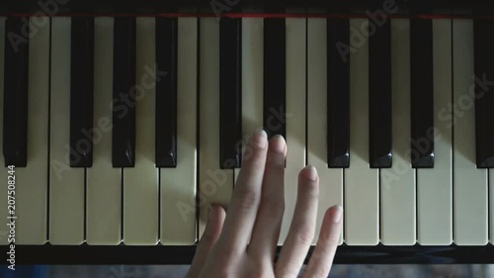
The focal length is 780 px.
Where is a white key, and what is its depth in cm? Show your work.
Location: (143, 148)
Endpoints: (139, 243), (147, 18)
Apparent span = √((147 - 139)² + (243 - 18)²) = 225 px
Actual span ≈ 14.6 cm
Depth = focal length · actual span / apparent span = 780 · 14.6 / 225 = 50.6 cm
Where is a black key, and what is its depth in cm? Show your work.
Location: (231, 91)
Endpoints: (229, 168), (231, 20)
Apparent span = √((231 - 229)² + (168 - 20)²) = 148 px
Actual span ≈ 9.5 cm
Depth = focal length · actual span / apparent span = 780 · 9.5 / 148 = 50.1 cm
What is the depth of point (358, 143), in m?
0.504
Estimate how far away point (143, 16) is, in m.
0.504
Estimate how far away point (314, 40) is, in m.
0.506
